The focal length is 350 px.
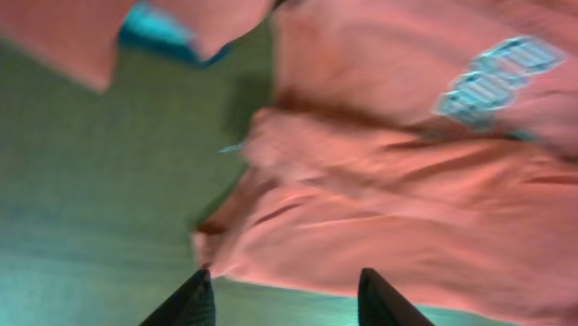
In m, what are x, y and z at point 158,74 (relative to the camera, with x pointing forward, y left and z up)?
(0.249, 0.093, 0.063)

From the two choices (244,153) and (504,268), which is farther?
(504,268)

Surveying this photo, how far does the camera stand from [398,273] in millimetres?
285

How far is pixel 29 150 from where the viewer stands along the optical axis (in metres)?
0.243

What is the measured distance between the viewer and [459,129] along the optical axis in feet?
0.931

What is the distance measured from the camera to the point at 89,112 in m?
0.245

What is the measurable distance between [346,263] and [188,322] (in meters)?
0.221

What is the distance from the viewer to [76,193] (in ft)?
0.818

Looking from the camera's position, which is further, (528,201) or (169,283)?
(528,201)

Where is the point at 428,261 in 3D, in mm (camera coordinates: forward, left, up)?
(288, -114, -81)

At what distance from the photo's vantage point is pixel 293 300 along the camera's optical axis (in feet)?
0.917

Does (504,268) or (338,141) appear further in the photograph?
(504,268)

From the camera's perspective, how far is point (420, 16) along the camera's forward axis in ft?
0.889

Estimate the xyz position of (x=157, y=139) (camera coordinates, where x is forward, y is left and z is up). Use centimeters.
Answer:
(25.3, 9.5, 1.7)

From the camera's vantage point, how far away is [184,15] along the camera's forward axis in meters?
0.160

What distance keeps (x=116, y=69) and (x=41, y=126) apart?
65 millimetres

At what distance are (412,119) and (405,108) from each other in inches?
0.42

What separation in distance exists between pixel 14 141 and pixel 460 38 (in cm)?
33.9

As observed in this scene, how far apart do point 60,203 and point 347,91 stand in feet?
0.739

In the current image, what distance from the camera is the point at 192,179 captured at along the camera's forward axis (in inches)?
10.22

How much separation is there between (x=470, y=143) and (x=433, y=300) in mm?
133
